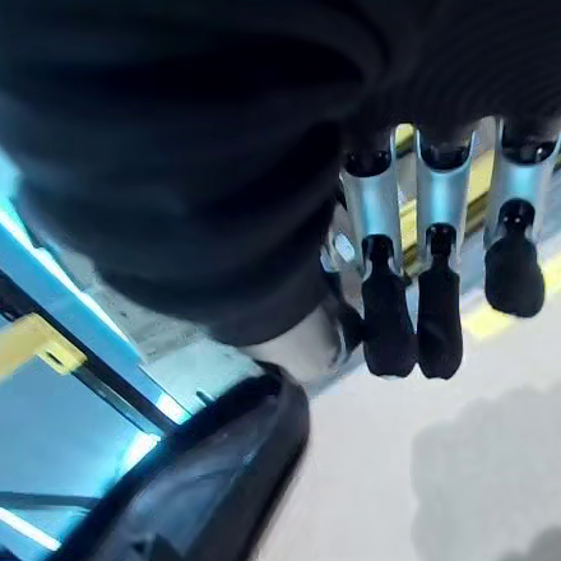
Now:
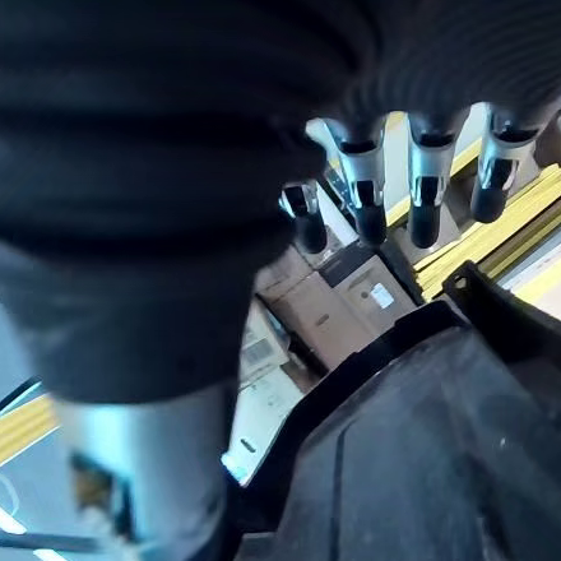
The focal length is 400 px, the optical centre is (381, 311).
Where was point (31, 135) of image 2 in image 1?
on the gripper
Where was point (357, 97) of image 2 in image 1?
on the gripper
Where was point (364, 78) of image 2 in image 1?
on the gripper
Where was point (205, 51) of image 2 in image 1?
on the gripper
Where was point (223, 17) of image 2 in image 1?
on the gripper
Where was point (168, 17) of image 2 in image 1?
on the gripper
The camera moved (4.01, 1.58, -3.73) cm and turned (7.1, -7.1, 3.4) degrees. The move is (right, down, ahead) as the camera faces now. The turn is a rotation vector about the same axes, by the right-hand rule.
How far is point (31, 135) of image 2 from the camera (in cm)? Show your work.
Same point in image 1: it moves with the camera, so can't triangulate
Depth by eye ≈ 4.6 cm
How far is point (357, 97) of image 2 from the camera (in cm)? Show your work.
Same point in image 1: it moves with the camera, so can't triangulate
Depth by eye ≈ 7.6 cm
